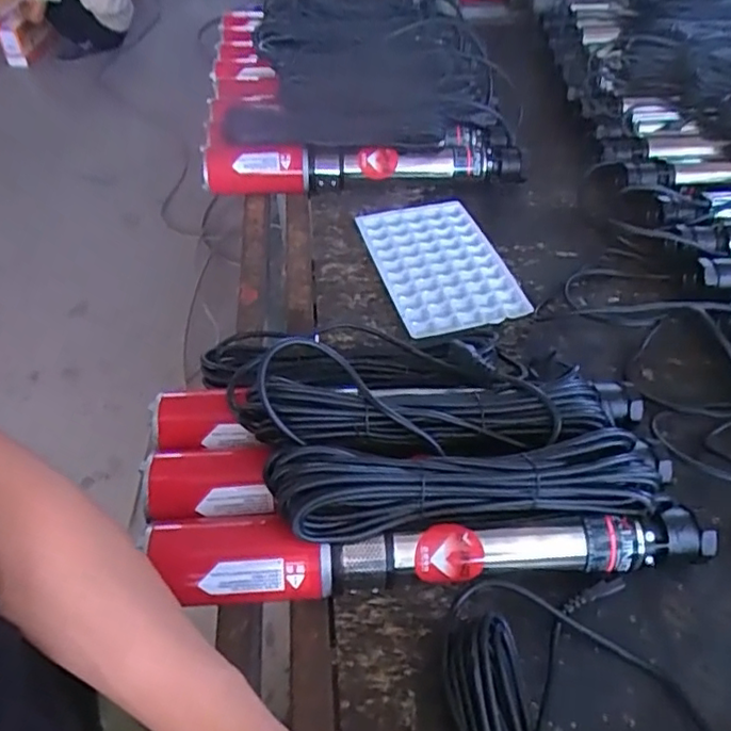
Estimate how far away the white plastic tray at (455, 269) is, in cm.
89.1
